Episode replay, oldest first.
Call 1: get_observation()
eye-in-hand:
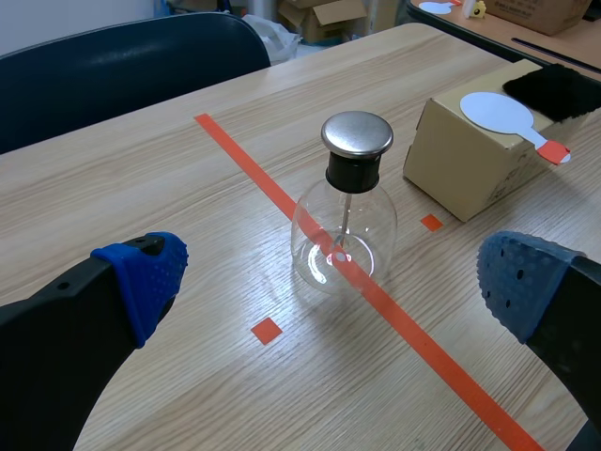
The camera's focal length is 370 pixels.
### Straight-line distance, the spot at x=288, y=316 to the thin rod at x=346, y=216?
Just about 109 millimetres.

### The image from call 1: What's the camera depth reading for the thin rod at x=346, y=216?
287 millimetres from the camera.

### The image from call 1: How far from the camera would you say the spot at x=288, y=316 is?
Estimated at 330 millimetres.

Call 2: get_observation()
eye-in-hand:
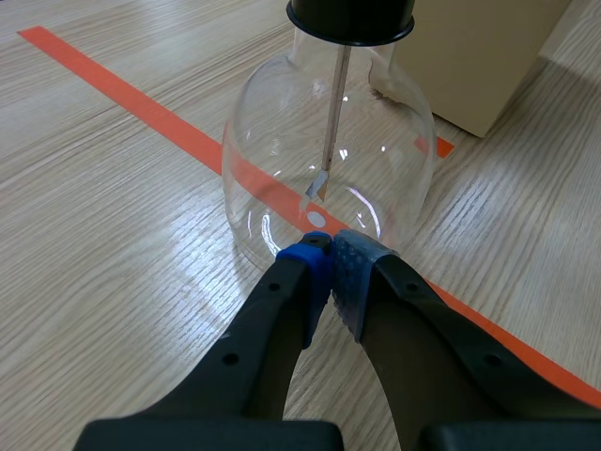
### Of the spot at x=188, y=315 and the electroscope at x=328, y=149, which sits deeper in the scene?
The more distant is the spot at x=188, y=315.

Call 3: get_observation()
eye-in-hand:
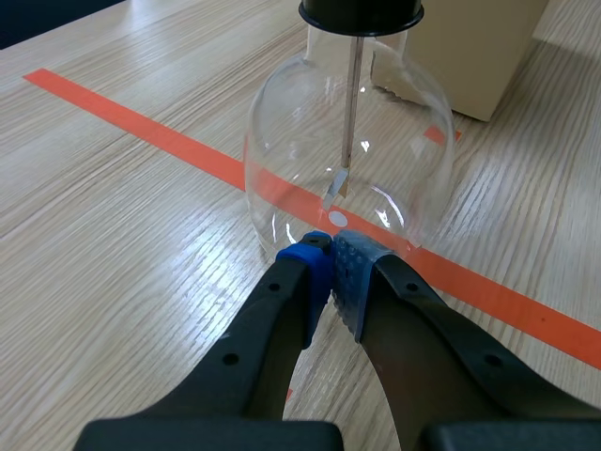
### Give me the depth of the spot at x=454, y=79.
263 millimetres or so.

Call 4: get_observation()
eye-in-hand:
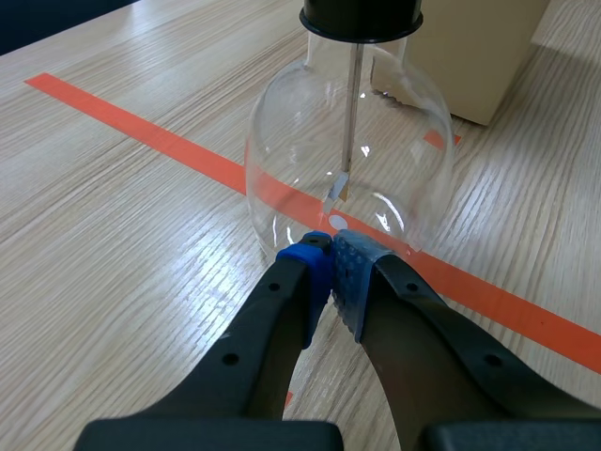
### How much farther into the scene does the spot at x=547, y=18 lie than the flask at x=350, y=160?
Estimated 260 millimetres.

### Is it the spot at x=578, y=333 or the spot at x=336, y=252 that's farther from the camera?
I'd go with the spot at x=578, y=333.

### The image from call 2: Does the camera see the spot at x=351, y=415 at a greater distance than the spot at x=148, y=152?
no

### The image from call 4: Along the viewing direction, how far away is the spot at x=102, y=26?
It's roughly 385 millimetres from the lens.

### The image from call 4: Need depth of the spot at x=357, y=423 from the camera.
Around 148 millimetres.

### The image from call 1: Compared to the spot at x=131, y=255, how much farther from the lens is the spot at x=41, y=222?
303 millimetres, approximately.

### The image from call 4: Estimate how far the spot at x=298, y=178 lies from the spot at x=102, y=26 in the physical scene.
Estimated: 374 millimetres.

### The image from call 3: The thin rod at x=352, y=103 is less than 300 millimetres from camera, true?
yes

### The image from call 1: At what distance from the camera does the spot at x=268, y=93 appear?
It's 563 millimetres away.

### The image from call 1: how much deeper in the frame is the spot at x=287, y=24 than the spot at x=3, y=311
My estimate is 2180 millimetres.

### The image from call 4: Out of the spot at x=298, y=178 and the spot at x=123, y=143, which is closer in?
The spot at x=298, y=178 is in front.

